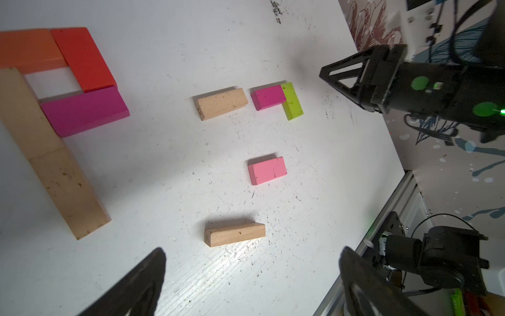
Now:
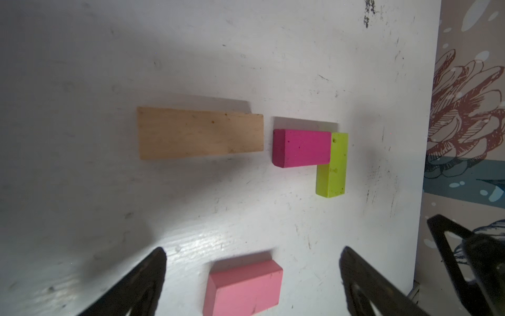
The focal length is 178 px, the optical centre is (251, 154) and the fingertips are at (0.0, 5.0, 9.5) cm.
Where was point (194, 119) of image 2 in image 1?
[216, 98]
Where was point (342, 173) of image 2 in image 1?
[297, 103]
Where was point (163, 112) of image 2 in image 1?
[205, 98]
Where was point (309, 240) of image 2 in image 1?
[295, 146]
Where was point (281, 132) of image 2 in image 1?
[253, 92]
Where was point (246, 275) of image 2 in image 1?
[264, 161]
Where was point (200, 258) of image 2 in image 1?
[241, 159]
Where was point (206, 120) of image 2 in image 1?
[220, 97]
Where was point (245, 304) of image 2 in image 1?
[269, 172]
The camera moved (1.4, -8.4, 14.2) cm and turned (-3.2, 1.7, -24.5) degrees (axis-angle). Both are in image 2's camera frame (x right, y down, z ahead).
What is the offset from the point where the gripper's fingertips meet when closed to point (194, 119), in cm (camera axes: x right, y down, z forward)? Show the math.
In image 1: (216, 98)
Lens distortion: small
With the camera's turn undone = (216, 98) rotated by (3.2, -1.7, 24.5) degrees = (239, 76)
Parallax in x = 239 - 194 = 45 px
Pixels from centre = 239 - 251 = -12 px
Depth = (focal length * move right - pixels from centre * move ahead) / parallax = (178 * 1.4 - (-12) * 14.2) / 45 = (249.2 - (-170.4)) / 45 = 419.6 / 45 = 9.3 cm
Right of the camera = (x - centre x) * depth / focal length = (194 - 251) * 9.3 / 178 = -3.0 cm
Down from the camera = (y - centre y) * depth / focal length = (119 - 154) * 9.3 / 178 = -1.8 cm
Offset = (right, down, depth) - fingertips = (-3.0, -1.8, 9.3) - (0.0, 5.0, 9.5) = (-3.0, -6.8, -0.2) cm
Between the fingers? no
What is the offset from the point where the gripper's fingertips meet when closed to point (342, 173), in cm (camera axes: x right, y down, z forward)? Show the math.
In image 1: (297, 103)
Lens distortion: small, but non-square pixels can throw off triangulation
Estimated depth: about 18.3 cm
Right of the camera: about 9.4 cm
Down from the camera: about 1.8 cm
Offset = (right, down, depth) - fingertips = (9.4, 1.8, 18.3) - (0.0, 5.0, 9.5) = (9.4, -3.2, 8.8) cm
Between the fingers? no
